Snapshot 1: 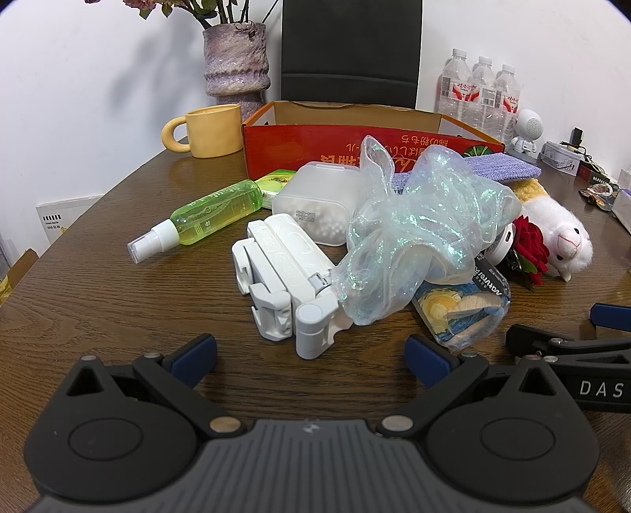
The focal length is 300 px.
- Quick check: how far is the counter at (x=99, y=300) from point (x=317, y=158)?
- 265 mm
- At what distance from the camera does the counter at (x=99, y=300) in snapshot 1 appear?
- 180 mm
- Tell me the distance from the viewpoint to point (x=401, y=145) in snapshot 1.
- 306 mm
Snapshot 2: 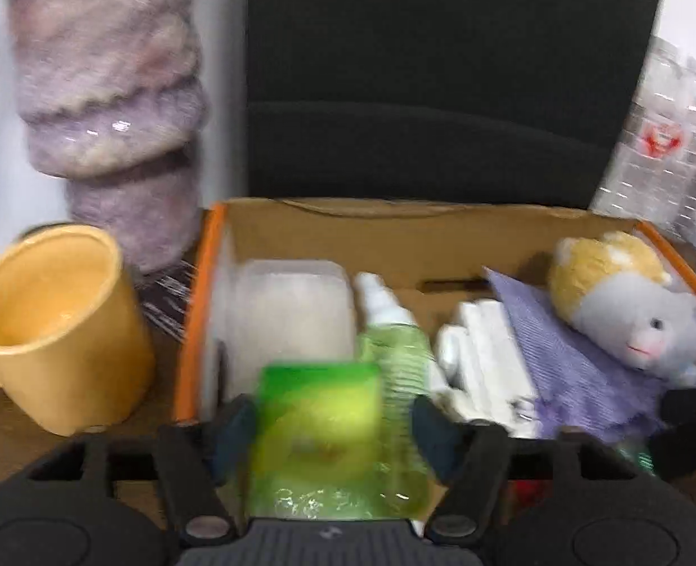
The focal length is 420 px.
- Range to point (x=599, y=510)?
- 55 mm
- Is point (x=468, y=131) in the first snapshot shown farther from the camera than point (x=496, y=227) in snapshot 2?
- Yes
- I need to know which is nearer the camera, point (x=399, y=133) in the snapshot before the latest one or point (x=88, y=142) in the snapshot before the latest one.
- Point (x=399, y=133) in the snapshot before the latest one
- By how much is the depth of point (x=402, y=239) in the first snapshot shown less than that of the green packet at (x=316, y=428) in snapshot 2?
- 34 mm
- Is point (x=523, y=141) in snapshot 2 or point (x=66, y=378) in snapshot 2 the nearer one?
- Point (x=66, y=378) in snapshot 2
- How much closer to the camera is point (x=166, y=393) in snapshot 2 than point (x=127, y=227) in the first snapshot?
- 49 mm
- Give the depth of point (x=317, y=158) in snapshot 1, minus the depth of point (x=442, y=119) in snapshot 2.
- 89 mm
